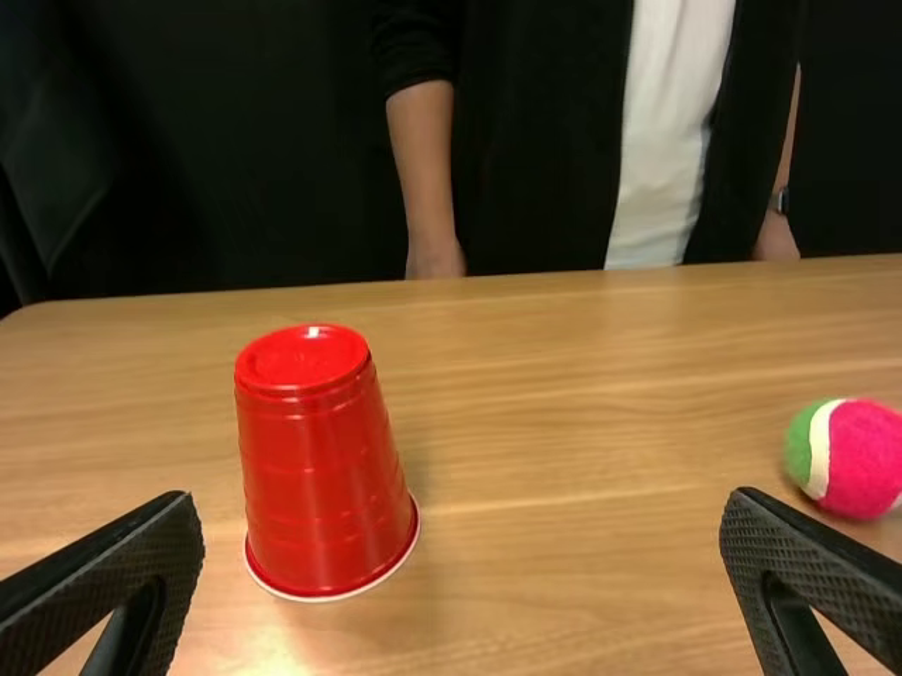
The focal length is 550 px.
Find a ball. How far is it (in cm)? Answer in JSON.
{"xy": [843, 442], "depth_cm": 28.7}
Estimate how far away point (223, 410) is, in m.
0.413
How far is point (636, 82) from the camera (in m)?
0.588
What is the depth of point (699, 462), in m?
0.352
